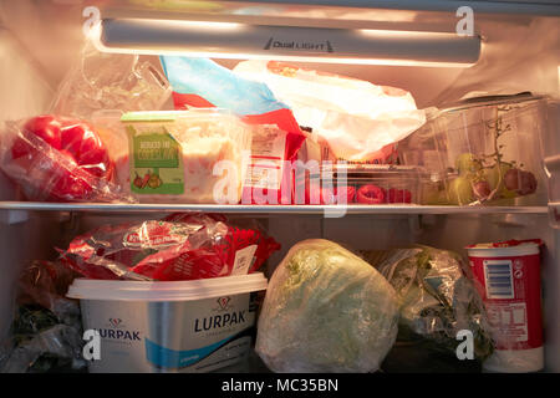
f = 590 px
Q1. will need to grip the clear plastic container at (482, 153), how wide is it
Answer in centimetres.
A1. Approximately 14.1 cm

Q2. Tell me which of the white plastic bag at (341, 107) and the lurpak butter tub sits nearer to the lens.
A2. The lurpak butter tub

Q3. What's the physical length of the plastic food container lid at (166, 287) (centimetres)?
A3. Approximately 18.1 cm

